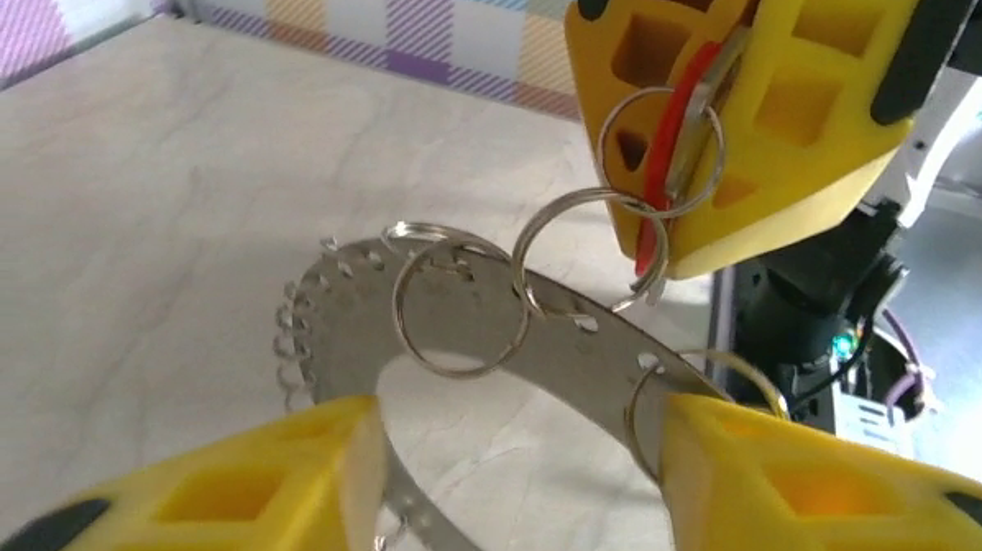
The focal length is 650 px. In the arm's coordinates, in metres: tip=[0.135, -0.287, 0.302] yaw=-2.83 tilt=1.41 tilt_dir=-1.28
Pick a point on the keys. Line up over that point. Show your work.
Keys: at (690, 112)
Where the gripper would land: below the picture
Offset right in the picture ≈ 0.019 m
Offset up in the picture ≈ 0.021 m
Picture right, in the arm's axes = (cos(yaw), sin(yaw)) = (cos(-2.83), sin(-2.83)) = (-0.952, -0.307)
Picture up, in the arm's axes = (-sin(yaw), cos(yaw)) = (0.307, -0.952)
Move = offset right × picture right + offset up × picture up = 0.019 × (-0.952, -0.307) + 0.021 × (0.307, -0.952) = (-0.012, -0.026) m
Goal = tip + move = (0.135, -0.287) + (-0.012, -0.026) = (0.123, -0.313) m
Length of the move = √((-0.012)² + (-0.026)²) = 0.029 m
Lined up before moving (within 0.02 m)? 0.029 ≥ 0.02, so no
